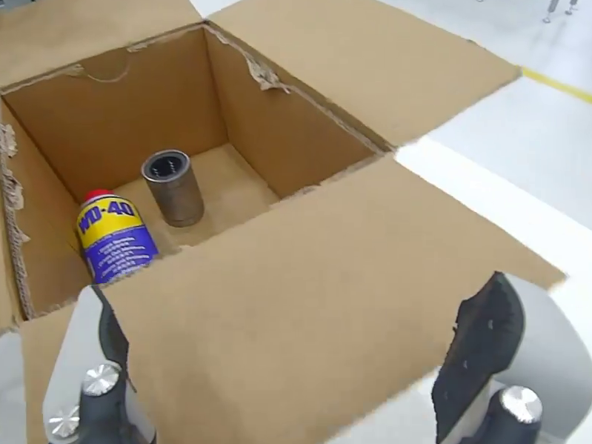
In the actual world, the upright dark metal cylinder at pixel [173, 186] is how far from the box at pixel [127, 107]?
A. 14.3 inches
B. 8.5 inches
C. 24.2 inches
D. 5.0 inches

D

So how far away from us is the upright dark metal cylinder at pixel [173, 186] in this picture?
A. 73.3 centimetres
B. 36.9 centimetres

B

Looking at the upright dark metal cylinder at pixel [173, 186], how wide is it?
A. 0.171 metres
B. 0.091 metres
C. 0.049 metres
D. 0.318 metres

C

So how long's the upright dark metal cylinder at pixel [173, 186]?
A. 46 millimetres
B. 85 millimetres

B

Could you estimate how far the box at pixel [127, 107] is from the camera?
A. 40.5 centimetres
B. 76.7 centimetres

A

